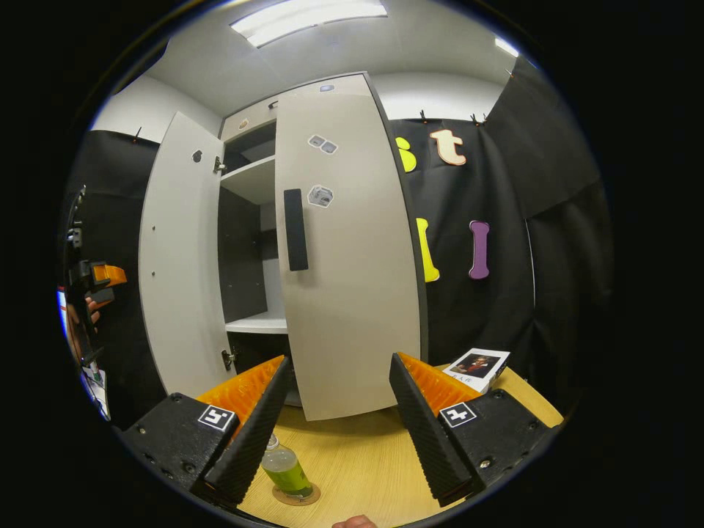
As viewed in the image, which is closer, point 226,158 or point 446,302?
point 226,158

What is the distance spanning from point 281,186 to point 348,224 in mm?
143

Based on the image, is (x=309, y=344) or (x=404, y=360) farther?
(x=309, y=344)

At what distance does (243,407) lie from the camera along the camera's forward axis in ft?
0.237

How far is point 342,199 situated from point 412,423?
376 millimetres

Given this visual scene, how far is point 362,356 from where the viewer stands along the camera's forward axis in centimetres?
35.4

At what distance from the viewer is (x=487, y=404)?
62mm

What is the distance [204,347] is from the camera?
0.424 metres

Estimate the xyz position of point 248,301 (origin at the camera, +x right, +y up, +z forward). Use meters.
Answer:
(-0.338, -0.133, 0.661)

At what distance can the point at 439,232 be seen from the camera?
87.4cm

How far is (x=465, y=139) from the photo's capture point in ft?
2.840

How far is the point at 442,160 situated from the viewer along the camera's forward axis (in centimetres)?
87.0

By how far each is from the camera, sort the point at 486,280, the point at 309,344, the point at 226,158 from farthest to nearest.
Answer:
the point at 486,280
the point at 226,158
the point at 309,344

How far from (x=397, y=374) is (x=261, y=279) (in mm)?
735

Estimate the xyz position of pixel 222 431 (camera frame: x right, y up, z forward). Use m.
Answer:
(-0.047, -0.069, 0.045)

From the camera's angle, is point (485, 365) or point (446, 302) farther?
point (446, 302)

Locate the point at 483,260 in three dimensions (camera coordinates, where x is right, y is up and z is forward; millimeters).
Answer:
(594, 31, 861)

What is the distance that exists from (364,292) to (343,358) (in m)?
0.136

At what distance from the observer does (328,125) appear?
1.273ft

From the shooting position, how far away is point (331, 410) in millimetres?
326

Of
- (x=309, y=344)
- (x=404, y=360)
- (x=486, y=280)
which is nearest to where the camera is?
(x=404, y=360)

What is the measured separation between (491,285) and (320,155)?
91.8cm

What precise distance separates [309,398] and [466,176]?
1127mm
